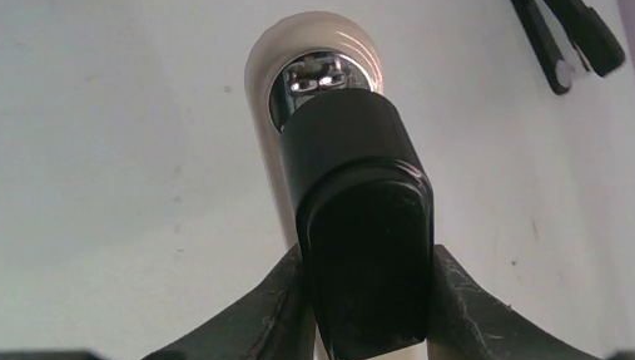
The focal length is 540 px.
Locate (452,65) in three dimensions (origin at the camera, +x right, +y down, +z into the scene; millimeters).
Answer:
(114, -96, 443)

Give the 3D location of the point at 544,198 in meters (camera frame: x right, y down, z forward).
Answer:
(0.220, 0.018, 0.501)

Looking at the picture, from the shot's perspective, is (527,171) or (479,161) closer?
(479,161)

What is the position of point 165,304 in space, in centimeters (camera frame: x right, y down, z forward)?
(-7.7, 6.4, 28.5)

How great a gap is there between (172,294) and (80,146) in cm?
8.6

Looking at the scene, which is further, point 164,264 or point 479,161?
point 479,161

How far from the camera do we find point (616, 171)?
1.964ft

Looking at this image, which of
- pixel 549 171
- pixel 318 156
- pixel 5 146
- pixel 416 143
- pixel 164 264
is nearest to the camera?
pixel 318 156

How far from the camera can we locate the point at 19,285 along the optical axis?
0.820 feet

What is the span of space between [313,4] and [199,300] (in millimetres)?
204

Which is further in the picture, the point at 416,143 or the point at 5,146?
the point at 416,143

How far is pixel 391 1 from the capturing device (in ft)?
1.342

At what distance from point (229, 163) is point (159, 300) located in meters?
0.083

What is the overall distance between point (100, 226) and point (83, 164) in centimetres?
3.1

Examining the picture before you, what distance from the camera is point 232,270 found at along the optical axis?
308mm

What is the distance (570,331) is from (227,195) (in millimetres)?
381

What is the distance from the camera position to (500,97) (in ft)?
1.568

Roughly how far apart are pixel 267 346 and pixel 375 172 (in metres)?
0.038

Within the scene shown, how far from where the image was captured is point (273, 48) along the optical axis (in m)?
0.139

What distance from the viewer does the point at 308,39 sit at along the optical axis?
0.137m

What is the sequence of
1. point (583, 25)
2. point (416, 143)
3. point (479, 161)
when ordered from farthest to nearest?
point (583, 25), point (479, 161), point (416, 143)

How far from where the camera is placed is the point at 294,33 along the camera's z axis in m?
0.137

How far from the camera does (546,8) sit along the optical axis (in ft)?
1.718
